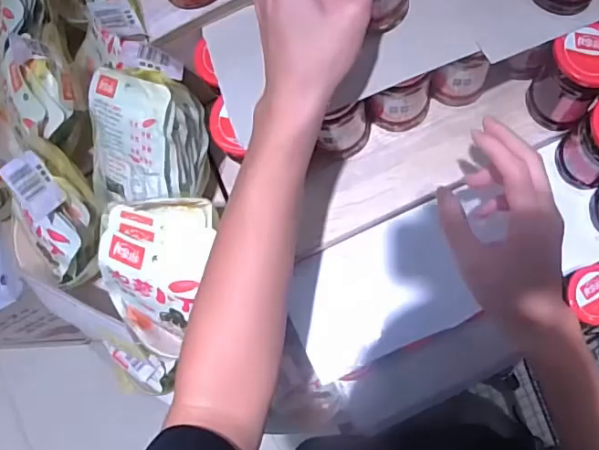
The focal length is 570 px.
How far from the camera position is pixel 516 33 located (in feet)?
1.40

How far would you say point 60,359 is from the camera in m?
1.49

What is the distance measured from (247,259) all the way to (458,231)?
0.464 feet

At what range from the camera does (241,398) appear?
0.38 m

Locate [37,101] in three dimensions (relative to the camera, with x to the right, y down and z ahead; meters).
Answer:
(-0.259, -0.119, 0.498)

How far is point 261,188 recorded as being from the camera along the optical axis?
1.191 ft

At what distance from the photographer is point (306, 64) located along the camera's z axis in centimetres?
34.3

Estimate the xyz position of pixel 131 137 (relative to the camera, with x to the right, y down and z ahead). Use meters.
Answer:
(-0.150, -0.077, 0.480)

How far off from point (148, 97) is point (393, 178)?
0.26 metres

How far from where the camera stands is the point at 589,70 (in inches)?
16.53

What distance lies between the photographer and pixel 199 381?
375 millimetres

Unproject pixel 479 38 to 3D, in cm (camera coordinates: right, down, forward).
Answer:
(14.1, -15.6, 43.0)

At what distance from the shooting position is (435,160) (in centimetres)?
56.1

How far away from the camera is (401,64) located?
1.453 feet
